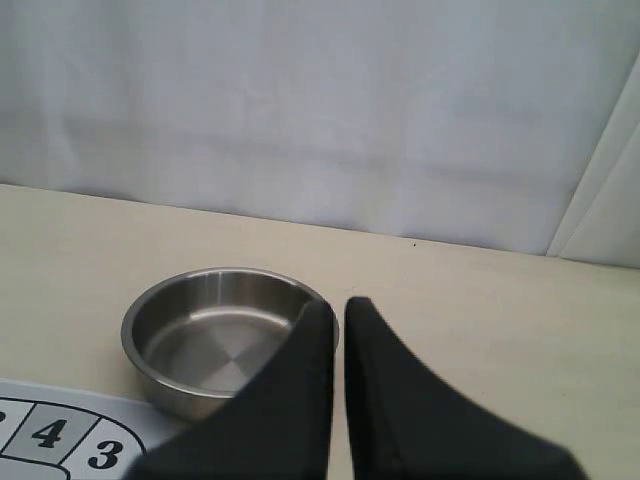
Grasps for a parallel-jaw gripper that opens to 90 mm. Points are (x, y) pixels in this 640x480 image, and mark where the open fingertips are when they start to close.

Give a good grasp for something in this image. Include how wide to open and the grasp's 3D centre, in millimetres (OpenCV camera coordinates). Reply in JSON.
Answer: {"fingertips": [[107, 331], [173, 351]], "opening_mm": 64, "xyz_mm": [-154, 104, 426]}

